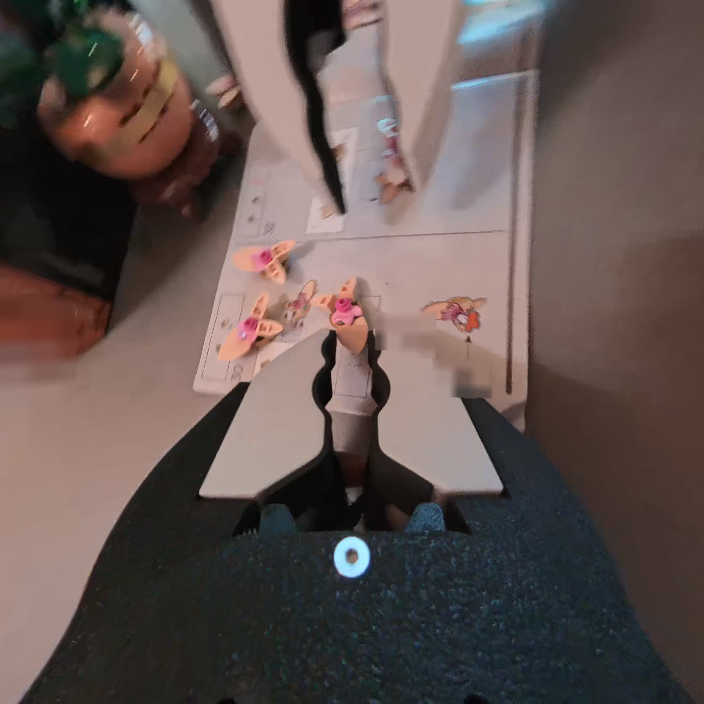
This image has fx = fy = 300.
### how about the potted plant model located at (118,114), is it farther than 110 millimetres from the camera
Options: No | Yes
Yes

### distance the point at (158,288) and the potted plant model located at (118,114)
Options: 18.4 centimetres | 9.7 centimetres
9.7 centimetres

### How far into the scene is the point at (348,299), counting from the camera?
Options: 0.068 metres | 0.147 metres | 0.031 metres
0.147 metres

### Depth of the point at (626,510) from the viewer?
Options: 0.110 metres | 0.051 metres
0.110 metres

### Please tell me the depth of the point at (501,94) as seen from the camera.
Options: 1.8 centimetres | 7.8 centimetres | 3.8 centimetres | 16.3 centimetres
16.3 centimetres

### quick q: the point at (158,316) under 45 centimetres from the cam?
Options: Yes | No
Yes

